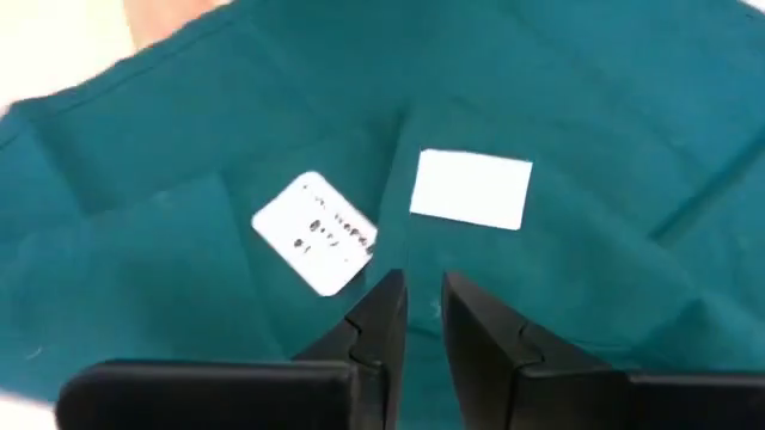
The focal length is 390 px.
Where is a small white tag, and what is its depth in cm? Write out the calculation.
Position in the image: (314, 228)
Edge pixels: (280, 193), (358, 271)
Size in pixels = √((358 − 280)² + (271 − 193)²) = 110 px
True size ≈ 5.0 cm
Distance from the camera = focal length × true size / size in pixels = 390 × 5.0 / 110 = 17.7 cm
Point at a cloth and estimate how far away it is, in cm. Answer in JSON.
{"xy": [293, 87], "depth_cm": 19.3}
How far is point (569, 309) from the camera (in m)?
0.149
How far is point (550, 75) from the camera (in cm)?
20.2
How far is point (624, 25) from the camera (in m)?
0.215
